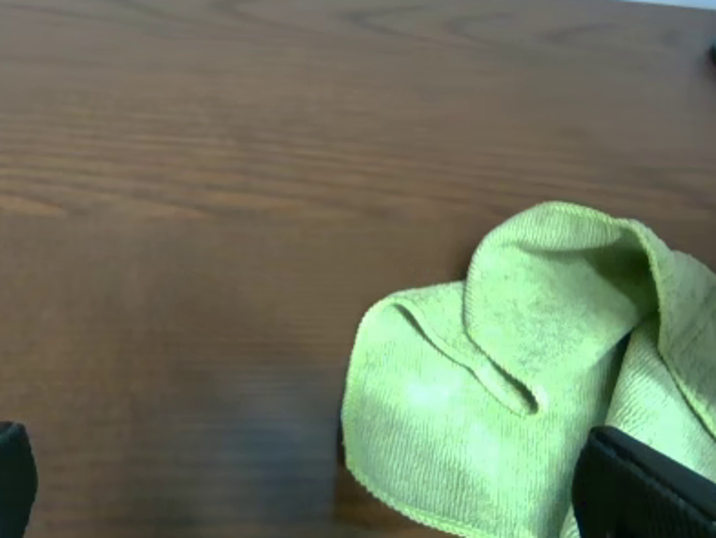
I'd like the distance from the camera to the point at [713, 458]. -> The camera is 0.276 meters from the point at [713, 458].
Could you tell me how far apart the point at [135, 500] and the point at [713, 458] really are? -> Close to 0.244 meters.
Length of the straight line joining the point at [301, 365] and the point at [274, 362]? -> I'd say 0.012 meters.
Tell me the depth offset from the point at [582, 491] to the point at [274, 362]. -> Approximately 0.161 meters.
